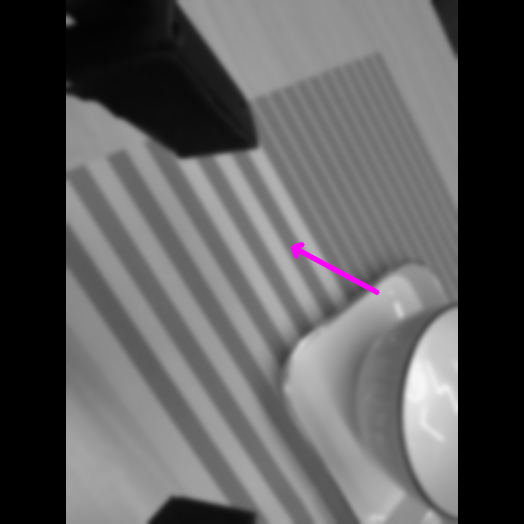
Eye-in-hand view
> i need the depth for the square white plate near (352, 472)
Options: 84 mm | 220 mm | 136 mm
220 mm
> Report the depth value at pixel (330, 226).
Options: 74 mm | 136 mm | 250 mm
250 mm
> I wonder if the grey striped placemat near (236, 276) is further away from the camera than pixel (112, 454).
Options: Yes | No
Yes
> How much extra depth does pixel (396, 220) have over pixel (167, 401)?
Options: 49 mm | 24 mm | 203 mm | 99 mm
99 mm
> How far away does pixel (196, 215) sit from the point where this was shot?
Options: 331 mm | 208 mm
208 mm
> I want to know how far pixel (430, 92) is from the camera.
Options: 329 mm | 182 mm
329 mm
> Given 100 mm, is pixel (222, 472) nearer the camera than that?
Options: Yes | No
No
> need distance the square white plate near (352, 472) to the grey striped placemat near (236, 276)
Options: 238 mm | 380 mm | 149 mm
149 mm
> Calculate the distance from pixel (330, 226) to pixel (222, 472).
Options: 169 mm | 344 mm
169 mm
